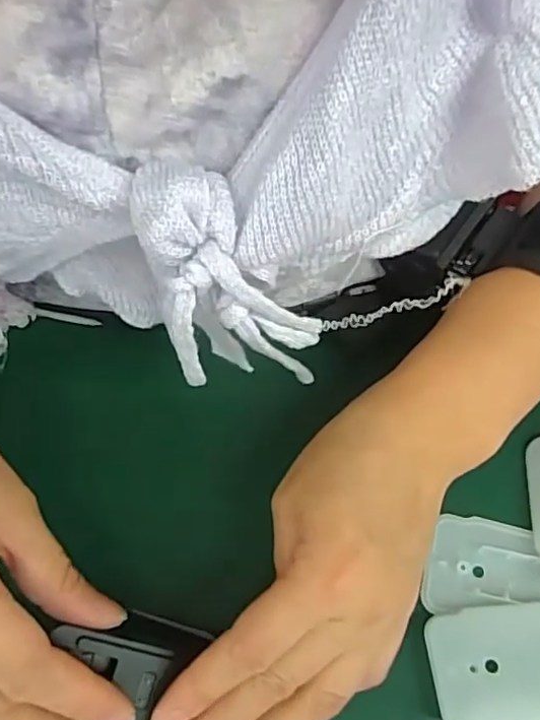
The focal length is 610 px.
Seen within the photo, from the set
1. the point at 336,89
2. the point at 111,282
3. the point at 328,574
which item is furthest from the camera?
the point at 111,282

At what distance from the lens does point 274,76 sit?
0.514ft

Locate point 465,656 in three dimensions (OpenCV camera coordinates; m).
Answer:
(0.077, 0.118, 0.229)

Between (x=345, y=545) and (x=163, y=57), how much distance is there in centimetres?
15.1

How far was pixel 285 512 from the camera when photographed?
0.222m

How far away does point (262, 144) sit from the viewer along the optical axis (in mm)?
161

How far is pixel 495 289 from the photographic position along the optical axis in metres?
0.240

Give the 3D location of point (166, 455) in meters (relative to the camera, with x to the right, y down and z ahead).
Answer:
(-0.050, 0.047, 0.292)

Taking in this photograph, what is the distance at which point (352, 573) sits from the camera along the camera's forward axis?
7.77 inches

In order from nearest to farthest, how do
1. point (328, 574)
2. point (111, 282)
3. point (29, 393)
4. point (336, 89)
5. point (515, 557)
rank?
1. point (336, 89)
2. point (328, 574)
3. point (111, 282)
4. point (515, 557)
5. point (29, 393)

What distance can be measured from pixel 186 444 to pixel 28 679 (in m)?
0.132

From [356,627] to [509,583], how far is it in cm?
8.5

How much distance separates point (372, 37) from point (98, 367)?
21.4 centimetres

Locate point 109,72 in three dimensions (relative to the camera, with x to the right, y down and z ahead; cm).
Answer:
(-3.9, -7.0, 15.7)

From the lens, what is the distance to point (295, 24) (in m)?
0.149

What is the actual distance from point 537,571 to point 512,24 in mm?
201

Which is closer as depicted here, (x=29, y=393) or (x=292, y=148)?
(x=292, y=148)

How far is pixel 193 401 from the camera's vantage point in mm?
298

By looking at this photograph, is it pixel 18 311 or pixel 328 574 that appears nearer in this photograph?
pixel 328 574

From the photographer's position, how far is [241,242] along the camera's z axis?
6.55 inches

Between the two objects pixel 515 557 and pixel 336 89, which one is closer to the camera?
pixel 336 89

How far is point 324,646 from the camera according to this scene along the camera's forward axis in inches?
7.88
